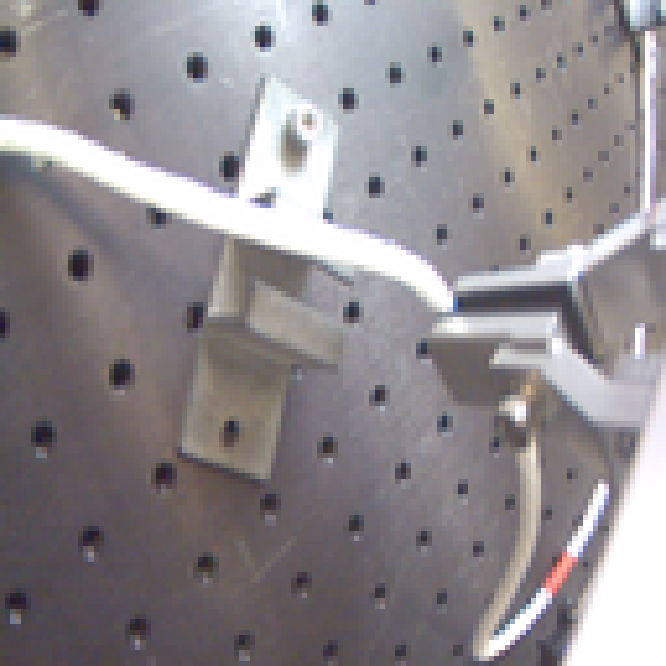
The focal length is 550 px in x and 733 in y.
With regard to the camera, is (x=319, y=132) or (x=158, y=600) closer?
(x=158, y=600)

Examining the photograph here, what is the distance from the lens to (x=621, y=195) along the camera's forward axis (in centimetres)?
30.1

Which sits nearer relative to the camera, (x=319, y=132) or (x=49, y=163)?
(x=49, y=163)

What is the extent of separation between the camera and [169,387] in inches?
5.65

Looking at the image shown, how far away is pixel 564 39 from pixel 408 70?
128 millimetres

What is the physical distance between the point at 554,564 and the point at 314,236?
20.6 cm

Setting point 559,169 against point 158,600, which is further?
point 559,169

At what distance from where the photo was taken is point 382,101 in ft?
0.614

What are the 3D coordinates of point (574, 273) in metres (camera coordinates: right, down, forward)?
(0.050, -0.010, 0.108)

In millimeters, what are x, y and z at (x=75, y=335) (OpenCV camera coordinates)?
(-67, 0, 128)

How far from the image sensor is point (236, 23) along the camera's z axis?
0.504 feet

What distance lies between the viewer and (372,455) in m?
0.185

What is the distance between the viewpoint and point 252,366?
155 millimetres

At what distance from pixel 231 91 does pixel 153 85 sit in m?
0.024

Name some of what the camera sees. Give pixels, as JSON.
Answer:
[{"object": "long white cable", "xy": [101, 158]}]

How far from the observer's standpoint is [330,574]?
0.576 feet

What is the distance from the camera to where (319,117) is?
0.530 feet

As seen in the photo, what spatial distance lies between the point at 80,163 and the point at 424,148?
12.6cm
